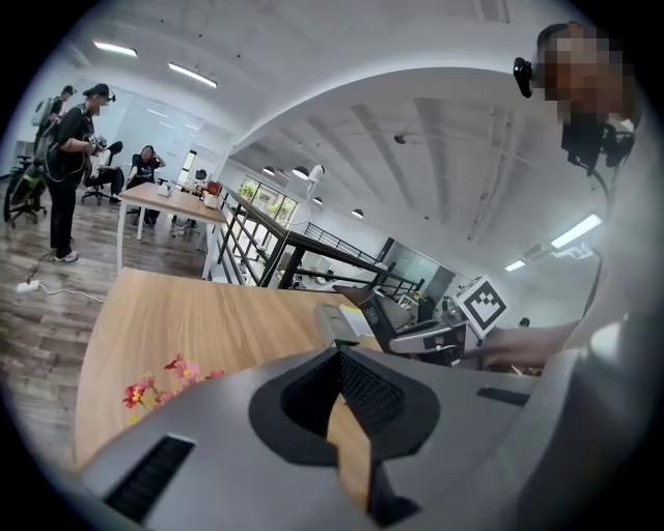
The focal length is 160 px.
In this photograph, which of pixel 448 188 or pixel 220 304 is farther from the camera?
pixel 448 188

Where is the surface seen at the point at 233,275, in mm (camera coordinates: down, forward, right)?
(72, 1379, -980)

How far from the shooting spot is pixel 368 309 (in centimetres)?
27.0

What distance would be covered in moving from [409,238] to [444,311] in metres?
5.96

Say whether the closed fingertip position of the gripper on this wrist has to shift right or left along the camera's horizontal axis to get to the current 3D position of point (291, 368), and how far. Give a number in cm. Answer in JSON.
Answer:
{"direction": "left", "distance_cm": 3.2}

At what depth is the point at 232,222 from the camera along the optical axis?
1681 millimetres

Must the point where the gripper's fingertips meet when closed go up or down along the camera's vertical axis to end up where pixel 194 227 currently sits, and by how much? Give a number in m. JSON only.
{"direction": "up", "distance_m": 0.846}

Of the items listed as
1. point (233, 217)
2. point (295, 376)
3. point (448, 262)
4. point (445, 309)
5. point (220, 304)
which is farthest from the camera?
point (448, 262)

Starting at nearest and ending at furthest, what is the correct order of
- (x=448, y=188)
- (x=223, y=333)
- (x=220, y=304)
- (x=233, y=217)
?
(x=223, y=333)
(x=220, y=304)
(x=233, y=217)
(x=448, y=188)

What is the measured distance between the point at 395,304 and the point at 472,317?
1808 mm

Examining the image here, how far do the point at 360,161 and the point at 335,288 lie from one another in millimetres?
4248

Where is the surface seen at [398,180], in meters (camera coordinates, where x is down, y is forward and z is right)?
(-2.492, 3.958, 1.841)

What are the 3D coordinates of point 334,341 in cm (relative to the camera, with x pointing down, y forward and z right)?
(25.1, 50.4, 0.1)

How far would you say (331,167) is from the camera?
4927 mm

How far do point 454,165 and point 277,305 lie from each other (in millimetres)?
3763

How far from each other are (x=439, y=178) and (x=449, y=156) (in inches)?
31.82

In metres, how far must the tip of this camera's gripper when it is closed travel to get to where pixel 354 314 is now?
0.83

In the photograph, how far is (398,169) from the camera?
3.49 metres

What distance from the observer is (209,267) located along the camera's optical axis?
140.5 centimetres

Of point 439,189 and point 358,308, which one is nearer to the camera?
point 358,308

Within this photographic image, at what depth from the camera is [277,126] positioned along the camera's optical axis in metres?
1.79

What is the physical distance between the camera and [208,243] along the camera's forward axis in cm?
215.2

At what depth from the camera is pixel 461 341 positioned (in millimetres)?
177

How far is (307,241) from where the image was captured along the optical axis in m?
1.01

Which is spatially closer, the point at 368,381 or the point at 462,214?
the point at 368,381

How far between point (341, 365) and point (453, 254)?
6.35 metres

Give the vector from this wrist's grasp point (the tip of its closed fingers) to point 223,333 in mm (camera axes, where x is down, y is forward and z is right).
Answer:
(126, 250, -312)
